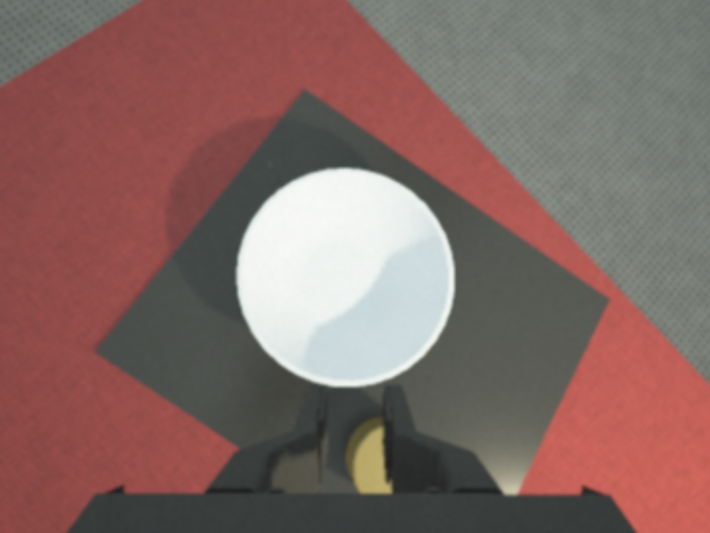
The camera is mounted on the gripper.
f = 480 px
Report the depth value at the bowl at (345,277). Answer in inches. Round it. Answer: Around 15 in.
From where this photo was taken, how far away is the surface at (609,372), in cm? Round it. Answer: Its depth is about 40 cm.
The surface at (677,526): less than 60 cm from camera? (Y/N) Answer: Y
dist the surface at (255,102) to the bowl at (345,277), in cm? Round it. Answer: I'd say 16 cm.
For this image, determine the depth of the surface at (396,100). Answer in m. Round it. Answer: 0.41 m, roughly.
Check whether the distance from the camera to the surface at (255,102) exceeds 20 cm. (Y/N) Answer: Y
